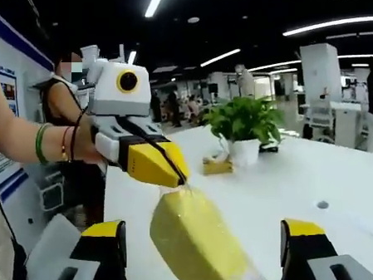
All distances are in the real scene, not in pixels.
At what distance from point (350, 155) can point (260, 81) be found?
5.060 meters

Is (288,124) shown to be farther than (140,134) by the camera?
Yes

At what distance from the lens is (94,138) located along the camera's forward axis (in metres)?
0.170

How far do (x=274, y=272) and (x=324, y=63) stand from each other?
541.0 cm

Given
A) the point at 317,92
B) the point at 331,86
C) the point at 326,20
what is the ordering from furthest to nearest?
1. the point at 317,92
2. the point at 331,86
3. the point at 326,20

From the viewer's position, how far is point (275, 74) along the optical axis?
4.732m

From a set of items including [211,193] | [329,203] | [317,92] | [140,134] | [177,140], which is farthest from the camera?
[317,92]

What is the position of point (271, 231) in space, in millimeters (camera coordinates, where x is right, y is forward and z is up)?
(210, 358, -230)

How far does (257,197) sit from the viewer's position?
20.48 inches

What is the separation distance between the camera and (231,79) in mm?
5316

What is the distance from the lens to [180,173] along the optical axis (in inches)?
4.99

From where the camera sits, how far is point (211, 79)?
5.403 meters

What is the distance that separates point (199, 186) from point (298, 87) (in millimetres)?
5293

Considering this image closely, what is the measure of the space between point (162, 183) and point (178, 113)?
5.616m

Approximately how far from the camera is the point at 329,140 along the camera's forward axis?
2.477 m

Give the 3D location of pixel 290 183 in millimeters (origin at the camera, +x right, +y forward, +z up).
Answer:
(377, 546, -157)

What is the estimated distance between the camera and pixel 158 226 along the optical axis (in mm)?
122

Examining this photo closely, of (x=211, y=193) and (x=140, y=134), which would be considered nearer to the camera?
(x=140, y=134)

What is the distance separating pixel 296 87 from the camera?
442.9 centimetres

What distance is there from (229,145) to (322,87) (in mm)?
4808

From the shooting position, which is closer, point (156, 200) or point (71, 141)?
point (71, 141)

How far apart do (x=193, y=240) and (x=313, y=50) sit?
5.691 metres

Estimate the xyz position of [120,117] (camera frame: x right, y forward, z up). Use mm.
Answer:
(-81, 204, 28)
